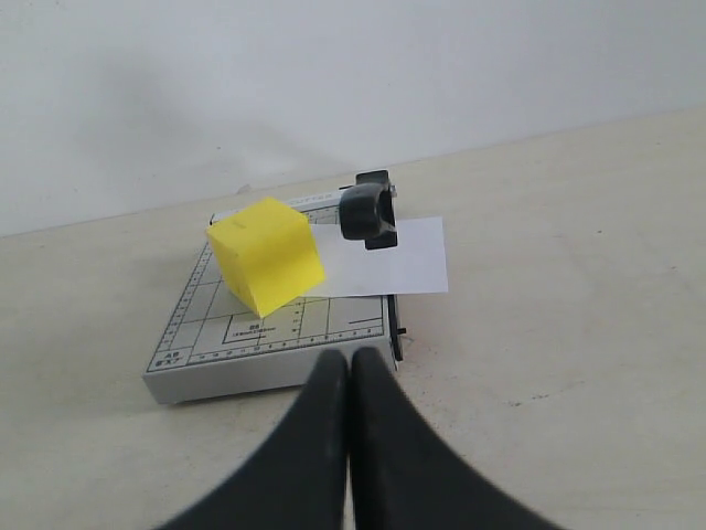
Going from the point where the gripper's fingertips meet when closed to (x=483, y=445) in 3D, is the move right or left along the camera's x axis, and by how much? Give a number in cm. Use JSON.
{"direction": "right", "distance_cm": 7.8}

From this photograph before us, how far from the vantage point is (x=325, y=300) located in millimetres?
410

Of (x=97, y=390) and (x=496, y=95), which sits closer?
(x=97, y=390)

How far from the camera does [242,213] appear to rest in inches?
17.06

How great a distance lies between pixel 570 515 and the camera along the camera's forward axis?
0.277 m

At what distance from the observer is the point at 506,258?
468 mm

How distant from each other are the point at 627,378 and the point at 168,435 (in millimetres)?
307

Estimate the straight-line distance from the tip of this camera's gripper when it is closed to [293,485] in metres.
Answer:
0.053

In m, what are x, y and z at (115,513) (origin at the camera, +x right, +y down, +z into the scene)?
(-0.146, 0.169, 0.340)

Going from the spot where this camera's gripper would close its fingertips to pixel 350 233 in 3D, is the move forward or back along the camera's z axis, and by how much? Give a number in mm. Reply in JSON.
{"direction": "forward", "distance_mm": 126}

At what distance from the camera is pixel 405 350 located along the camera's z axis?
0.401 meters

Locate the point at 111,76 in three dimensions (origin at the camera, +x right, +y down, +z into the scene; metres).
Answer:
(-0.279, -0.192, 0.639)

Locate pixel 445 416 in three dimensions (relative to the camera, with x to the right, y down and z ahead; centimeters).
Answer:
(5.9, 11.0, 34.4)

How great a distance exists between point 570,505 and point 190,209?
1.863ft

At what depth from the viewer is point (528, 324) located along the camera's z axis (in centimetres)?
39.6

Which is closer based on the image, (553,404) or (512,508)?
(512,508)

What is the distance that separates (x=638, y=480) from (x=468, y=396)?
10.3cm

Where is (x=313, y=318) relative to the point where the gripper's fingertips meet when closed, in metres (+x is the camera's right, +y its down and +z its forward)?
(-0.027, 0.024, 0.275)

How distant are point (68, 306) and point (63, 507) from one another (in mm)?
263

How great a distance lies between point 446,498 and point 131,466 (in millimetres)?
364

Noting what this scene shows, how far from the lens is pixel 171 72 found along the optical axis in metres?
0.633

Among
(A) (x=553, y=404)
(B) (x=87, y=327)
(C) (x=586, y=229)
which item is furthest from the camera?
(B) (x=87, y=327)

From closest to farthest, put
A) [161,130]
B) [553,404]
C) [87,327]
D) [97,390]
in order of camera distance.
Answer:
[553,404], [97,390], [87,327], [161,130]

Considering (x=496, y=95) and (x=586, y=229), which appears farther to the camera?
(x=496, y=95)

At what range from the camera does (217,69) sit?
629 mm

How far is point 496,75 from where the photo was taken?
0.622 meters

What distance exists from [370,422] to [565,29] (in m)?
0.609
